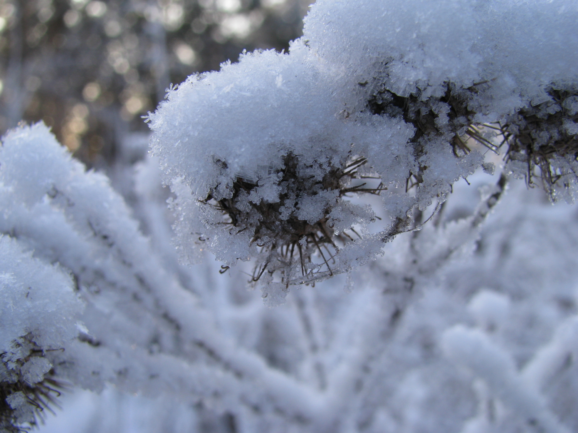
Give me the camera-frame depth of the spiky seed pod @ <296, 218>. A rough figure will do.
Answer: 52 mm
